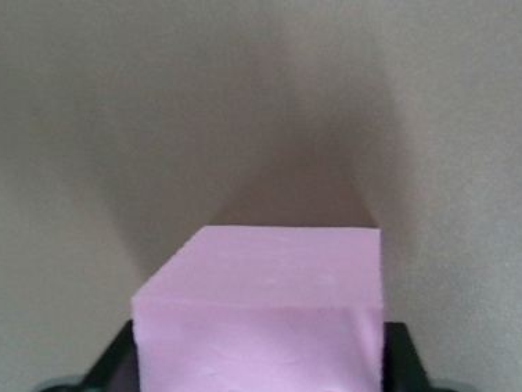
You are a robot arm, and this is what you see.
Pixel 285,125 is how far from the camera? (Unit: m)
=> Approximately 0.178 m
How far does pixel 417,8 sit from the loose pink block at 263,364? (Unit: m)
=> Approximately 0.113 m
So how far is pixel 285,125 from pixel 78,23? (Unit: m)
=> Approximately 0.079 m
Now find how far pixel 471,240 is from pixel 439,288. (Unit: m)
=> Approximately 0.020 m
I'd like the distance from the camera to the loose pink block at 263,364. (Unit: m)
=> Approximately 0.131 m
Now find how far pixel 6,301 is from pixel 393,193. (Unit: m)
=> Approximately 0.153 m
